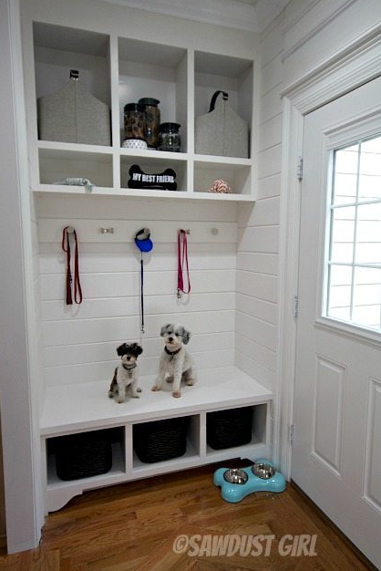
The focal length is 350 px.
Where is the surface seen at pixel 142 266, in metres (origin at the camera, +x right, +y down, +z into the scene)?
(-0.31, -0.12, 2.32)

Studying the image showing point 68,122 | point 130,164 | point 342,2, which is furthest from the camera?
point 130,164

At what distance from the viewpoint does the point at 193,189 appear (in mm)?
2234

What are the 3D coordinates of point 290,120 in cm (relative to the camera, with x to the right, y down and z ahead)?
(52, -86, 187)

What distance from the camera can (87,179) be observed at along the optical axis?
2.10 metres

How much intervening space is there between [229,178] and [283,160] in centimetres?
58

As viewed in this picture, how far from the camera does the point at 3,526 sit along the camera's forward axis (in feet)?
5.44

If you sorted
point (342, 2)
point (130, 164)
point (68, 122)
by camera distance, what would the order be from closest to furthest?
1. point (342, 2)
2. point (68, 122)
3. point (130, 164)

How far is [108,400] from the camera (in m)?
2.01

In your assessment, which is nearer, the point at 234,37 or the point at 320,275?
the point at 320,275

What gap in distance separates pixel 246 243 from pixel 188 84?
3.29 feet

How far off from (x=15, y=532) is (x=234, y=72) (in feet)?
9.11

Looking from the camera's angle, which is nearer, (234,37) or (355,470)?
(355,470)

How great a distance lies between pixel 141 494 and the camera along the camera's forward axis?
77.1 inches

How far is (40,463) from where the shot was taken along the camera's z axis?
1712mm

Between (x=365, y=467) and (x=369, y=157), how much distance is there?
1.31 m

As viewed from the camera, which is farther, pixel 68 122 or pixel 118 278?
pixel 118 278

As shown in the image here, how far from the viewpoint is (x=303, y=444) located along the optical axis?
1899 millimetres

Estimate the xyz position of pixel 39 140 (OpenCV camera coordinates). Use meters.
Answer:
(-0.77, -0.73, 1.80)

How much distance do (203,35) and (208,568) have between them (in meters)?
2.65

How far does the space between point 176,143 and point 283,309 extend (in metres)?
1.14

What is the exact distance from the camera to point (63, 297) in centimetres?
218

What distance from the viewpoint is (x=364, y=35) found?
4.50 ft
